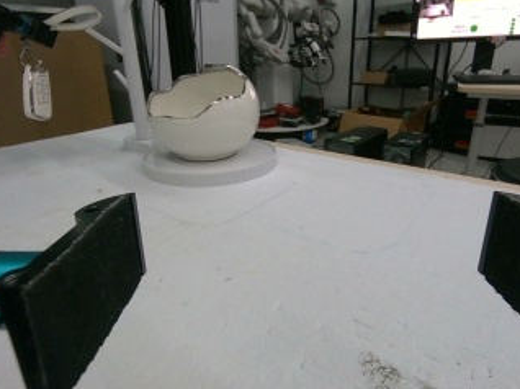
Operator: How far does the camera sit from the key fob? Measure in centimeters. Leave out the unit.
Robot: 40.8
Operator: Work out how long the key fob is. Measure in centimeters. Leave out the unit.
Robot: 6.5
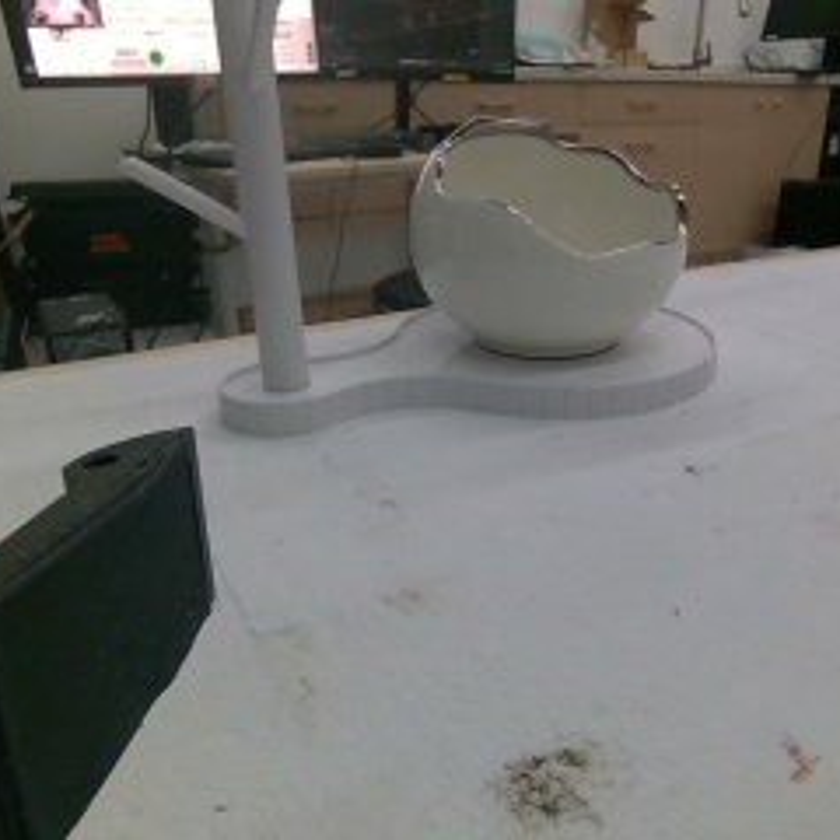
Operator: How far does the camera sit from the white eggshell-shaped bowl? Measure in centimeters. Leave out the unit.
Robot: 32.0
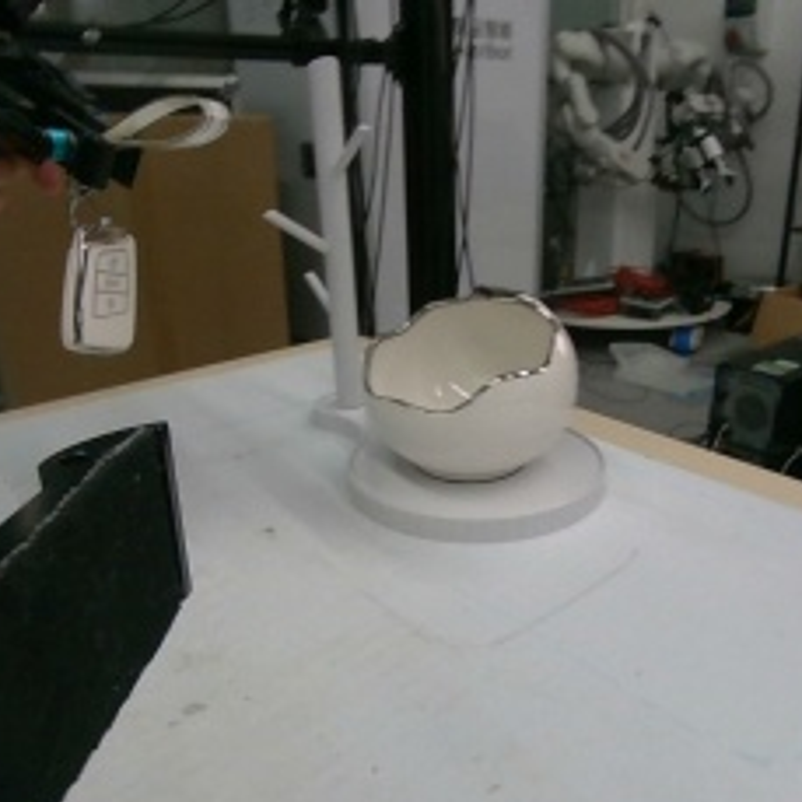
Operator: How far does the camera sit from the white eggshell-shaped bowl? Measure in centimeters. Leave out the unit.
Robot: 42.5
